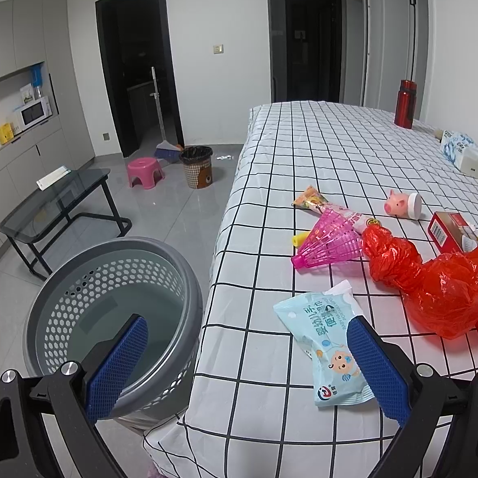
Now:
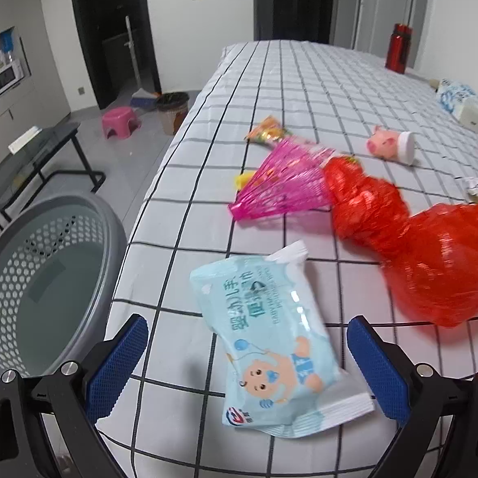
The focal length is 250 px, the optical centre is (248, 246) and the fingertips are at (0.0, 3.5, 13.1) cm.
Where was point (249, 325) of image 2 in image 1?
[328, 331]
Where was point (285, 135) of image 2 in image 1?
[324, 203]
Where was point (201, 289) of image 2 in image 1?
[287, 315]
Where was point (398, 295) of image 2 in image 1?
[413, 316]
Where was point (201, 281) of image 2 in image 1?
[283, 310]
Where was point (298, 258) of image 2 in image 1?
[348, 290]
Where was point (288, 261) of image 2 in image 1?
[342, 293]
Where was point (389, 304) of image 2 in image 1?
[406, 322]
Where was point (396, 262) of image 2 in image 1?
[412, 295]
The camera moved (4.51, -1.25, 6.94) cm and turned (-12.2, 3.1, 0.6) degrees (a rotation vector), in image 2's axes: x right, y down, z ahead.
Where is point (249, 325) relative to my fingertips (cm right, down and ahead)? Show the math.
Same point in image 1: (328, 331)
Lens distortion: too large to triangulate
Estimated depth ~ 11.3 cm
Right of the camera = (x - centre x) * depth / focal length = (249 - 248) * 11.3 / 250 = 0.0 cm
Down from the camera = (y - centre y) * depth / focal length = (325 - 246) * 11.3 / 250 = 3.6 cm
From the fingertips = (right, down, depth) - fingertips = (0.0, 3.6, 11.3) - (0.0, 3.5, 13.1) = (0.0, 0.1, -1.8) cm
Would closing now pinch that exact spot? yes
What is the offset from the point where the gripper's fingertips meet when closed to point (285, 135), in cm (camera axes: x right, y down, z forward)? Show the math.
Same point in image 1: (324, 203)
Lens distortion: small
Corrected for the turn = (324, 203) rotated by (12.2, -3.1, -0.6) degrees = (313, 146)
Parallax in x = 313 - 285 = 28 px
Pixels from centre = 313 - 248 = 65 px
Depth = (focal length * move right - pixels from centre * move ahead) / parallax = (250 * 4.51 - 65 * 6.94) / 28 = (1127.5 - 451.1) / 28 = 676.4 / 28 = 24.2 cm
Right of the camera ~ 3.9 cm
Down from the camera ~ -11.7 cm
From the fingertips = (right, down, depth) - fingertips = (3.9, -11.7, 24.2) - (0.0, 3.5, 13.1) = (3.9, -15.2, 11.1) cm
Would closing now pinch that exact spot? no
